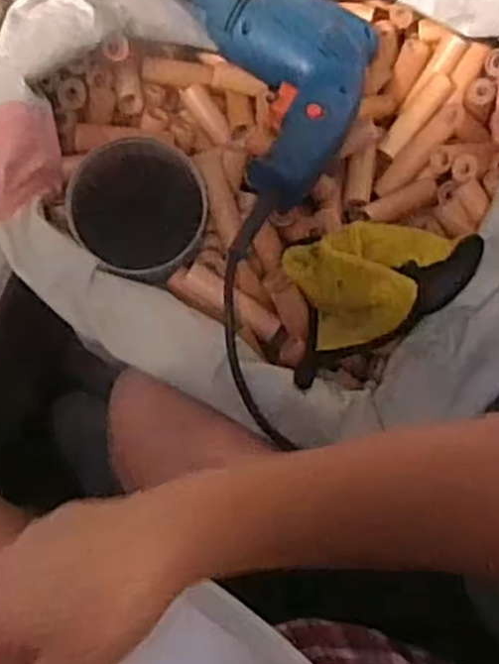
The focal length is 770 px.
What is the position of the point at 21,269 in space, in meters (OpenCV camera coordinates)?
(-0.162, -0.045, 0.538)

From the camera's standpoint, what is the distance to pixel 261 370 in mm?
534

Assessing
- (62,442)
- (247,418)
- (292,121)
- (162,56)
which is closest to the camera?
(247,418)

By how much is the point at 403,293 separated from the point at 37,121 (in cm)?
28.8

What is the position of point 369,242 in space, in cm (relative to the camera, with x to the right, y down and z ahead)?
(8.7, -6.5, 56.1)

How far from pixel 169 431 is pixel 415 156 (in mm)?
316

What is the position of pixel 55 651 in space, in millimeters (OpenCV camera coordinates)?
(-80, 132, 308)

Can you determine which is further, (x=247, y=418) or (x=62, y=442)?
(x=62, y=442)

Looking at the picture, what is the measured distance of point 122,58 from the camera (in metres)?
0.613

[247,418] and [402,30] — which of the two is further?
[402,30]

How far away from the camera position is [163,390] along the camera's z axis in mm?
544

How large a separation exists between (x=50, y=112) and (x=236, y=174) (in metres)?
0.149

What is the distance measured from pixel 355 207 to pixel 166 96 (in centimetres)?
18.6

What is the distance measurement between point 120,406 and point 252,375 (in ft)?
0.344

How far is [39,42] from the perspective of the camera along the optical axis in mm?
555

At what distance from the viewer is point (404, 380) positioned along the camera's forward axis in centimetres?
56.8

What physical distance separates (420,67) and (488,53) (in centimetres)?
5.7

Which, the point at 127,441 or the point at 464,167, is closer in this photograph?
the point at 127,441

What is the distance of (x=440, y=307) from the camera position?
573mm

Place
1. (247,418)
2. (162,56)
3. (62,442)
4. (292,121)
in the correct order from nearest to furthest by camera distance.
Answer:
(247,418) < (292,121) < (162,56) < (62,442)

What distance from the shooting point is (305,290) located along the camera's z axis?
0.562 meters

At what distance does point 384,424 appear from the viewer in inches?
22.03

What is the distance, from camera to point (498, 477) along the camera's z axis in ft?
1.091
